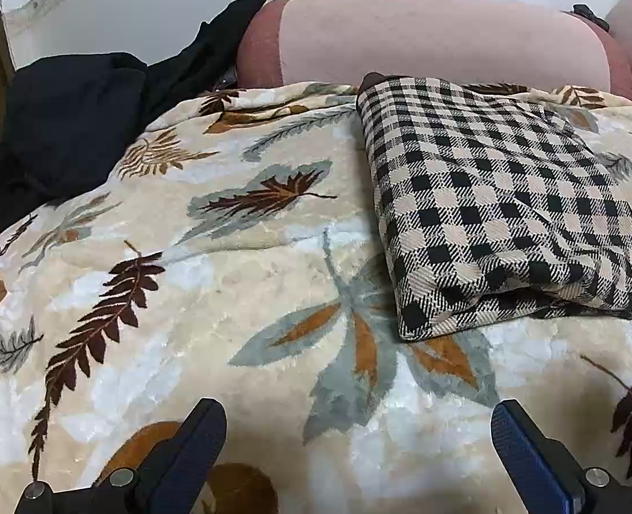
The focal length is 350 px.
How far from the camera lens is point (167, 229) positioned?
321mm

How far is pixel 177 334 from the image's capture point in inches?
8.72

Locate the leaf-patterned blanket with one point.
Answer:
(247, 265)

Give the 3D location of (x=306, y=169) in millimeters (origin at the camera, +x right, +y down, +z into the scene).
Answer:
(-12, -93, 369)

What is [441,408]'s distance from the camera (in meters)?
0.161

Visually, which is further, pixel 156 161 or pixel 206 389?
pixel 156 161

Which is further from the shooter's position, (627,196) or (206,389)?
(627,196)

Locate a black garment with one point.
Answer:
[76, 115]

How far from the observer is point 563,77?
0.470 meters

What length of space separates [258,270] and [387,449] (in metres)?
0.154

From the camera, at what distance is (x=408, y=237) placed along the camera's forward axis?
0.652 feet

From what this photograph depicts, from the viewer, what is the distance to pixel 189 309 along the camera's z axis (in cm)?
23.6

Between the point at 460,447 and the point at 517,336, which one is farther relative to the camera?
the point at 517,336

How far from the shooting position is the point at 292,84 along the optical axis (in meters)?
0.562

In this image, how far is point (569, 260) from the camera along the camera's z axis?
16.0 centimetres

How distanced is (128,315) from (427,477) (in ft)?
0.766

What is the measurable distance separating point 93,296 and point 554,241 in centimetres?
34.9

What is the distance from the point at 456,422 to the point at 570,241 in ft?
0.484

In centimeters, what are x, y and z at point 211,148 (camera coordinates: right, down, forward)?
(-14.5, -15.0, 45.5)
